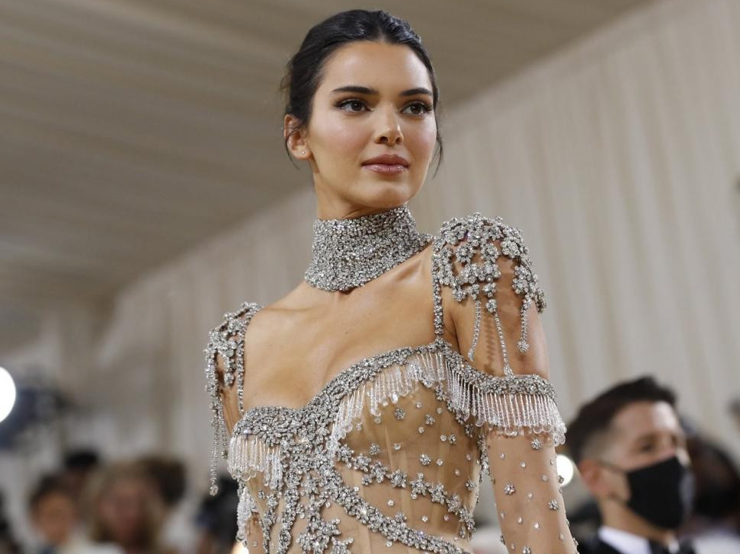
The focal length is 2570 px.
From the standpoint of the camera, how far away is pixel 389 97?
13.6 ft

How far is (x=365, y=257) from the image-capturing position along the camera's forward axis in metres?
4.27

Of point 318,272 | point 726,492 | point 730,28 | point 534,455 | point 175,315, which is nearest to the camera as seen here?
point 534,455

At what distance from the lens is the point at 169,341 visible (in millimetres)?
21706

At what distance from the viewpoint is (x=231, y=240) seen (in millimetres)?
20695

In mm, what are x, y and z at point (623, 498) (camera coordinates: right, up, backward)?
(641, -561, -6510)

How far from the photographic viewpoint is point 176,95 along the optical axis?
53.0ft

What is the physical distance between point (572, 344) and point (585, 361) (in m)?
0.21

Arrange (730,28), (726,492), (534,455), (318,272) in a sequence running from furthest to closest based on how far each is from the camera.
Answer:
(730,28)
(726,492)
(318,272)
(534,455)

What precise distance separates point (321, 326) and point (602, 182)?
1143 centimetres

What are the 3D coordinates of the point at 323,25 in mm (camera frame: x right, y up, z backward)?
(-80, 433, -4413)

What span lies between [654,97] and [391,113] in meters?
11.2

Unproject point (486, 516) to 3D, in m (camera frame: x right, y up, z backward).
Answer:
(0.70, -1.44, -15.39)

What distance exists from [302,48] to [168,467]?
8.54 meters

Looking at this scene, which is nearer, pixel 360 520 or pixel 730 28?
pixel 360 520

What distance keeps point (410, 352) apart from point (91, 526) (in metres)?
7.75

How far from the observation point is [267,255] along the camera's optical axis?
20.1 m

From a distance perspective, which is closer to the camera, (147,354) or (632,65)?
(632,65)

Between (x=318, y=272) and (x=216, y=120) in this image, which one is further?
(x=216, y=120)

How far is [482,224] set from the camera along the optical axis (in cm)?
388

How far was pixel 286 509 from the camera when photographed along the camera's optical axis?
13.1ft

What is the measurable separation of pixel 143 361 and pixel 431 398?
1828 cm

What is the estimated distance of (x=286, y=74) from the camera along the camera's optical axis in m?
4.64
